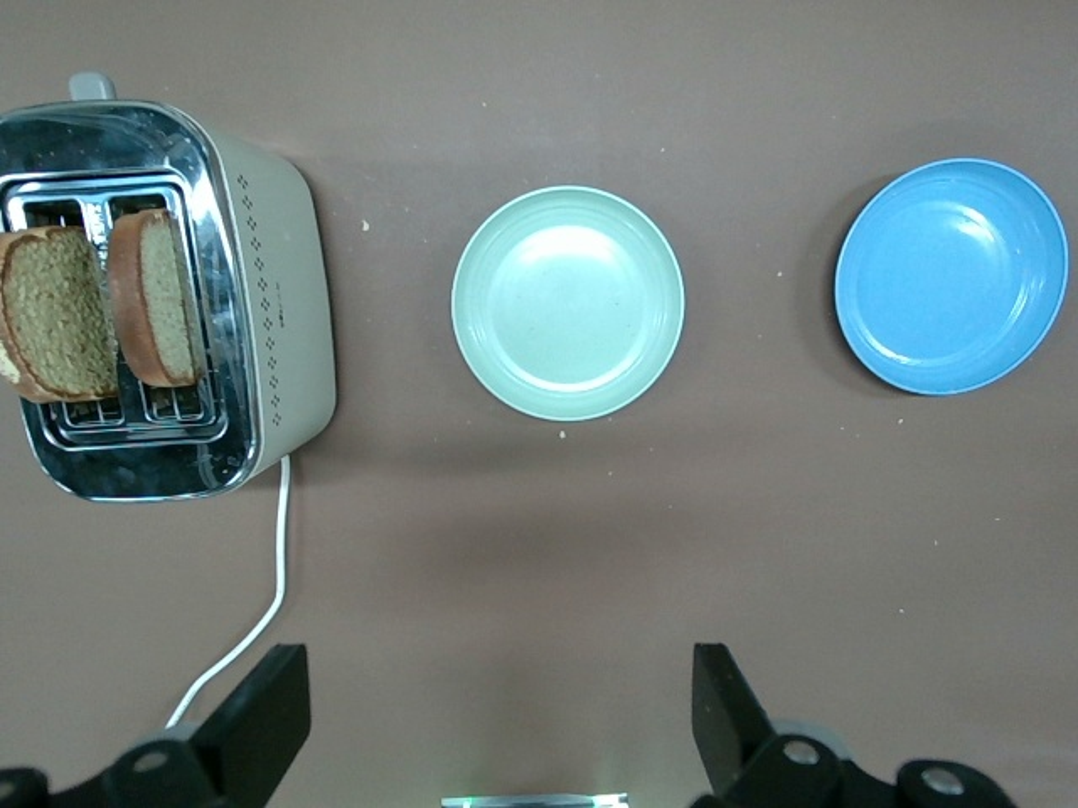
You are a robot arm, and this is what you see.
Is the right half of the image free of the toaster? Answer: yes
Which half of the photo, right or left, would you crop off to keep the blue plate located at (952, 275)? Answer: left
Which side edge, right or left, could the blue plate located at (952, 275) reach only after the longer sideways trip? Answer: left
